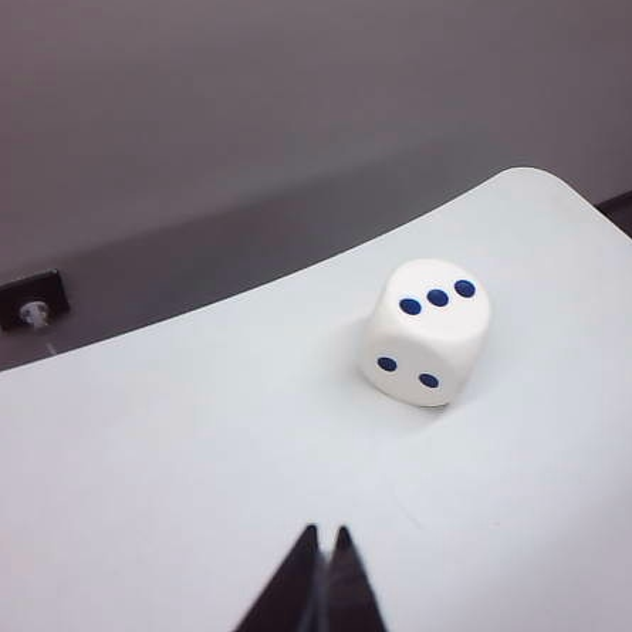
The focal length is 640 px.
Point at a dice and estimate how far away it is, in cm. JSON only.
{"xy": [428, 331], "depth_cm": 43.8}
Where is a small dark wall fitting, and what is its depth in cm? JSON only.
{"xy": [27, 296], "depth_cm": 85.6}
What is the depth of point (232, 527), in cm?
41.1
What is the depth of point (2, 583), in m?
0.369
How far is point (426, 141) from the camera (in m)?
1.110
